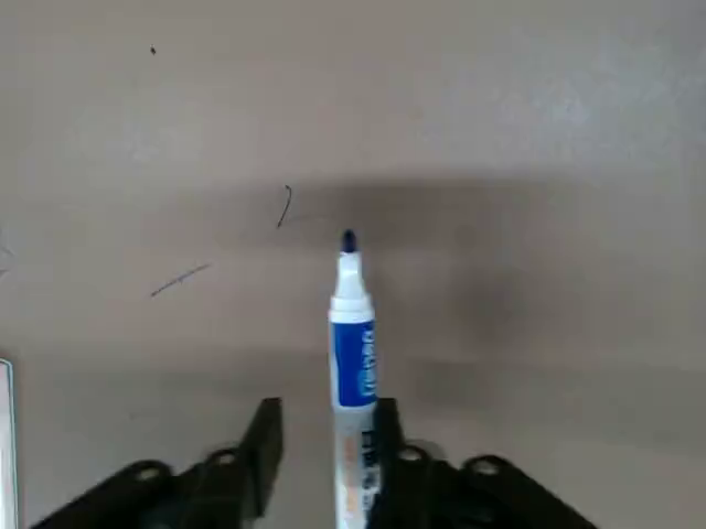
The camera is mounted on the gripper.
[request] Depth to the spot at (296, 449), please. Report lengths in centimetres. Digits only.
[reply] 22.8
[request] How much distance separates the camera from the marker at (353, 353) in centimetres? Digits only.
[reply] 13.0
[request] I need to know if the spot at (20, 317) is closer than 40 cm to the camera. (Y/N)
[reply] Y
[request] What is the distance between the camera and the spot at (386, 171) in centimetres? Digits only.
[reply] 18.1
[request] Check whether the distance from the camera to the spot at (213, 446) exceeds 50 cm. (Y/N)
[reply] N
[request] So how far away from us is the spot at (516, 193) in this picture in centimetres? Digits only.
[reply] 16.8
